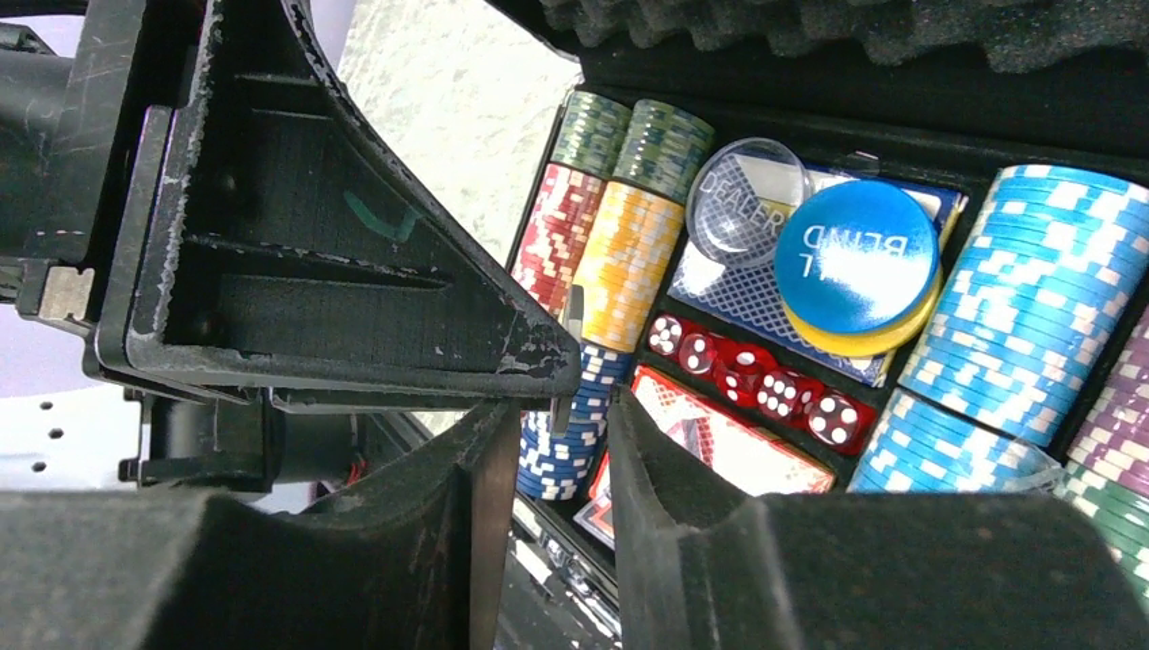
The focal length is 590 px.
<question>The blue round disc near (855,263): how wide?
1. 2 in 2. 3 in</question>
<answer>1. 2 in</answer>
